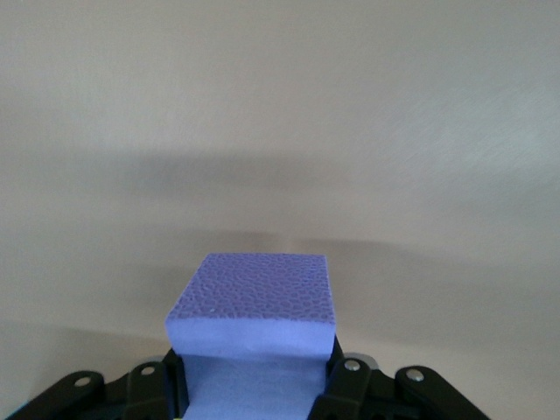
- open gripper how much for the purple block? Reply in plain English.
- Maybe 56 mm.
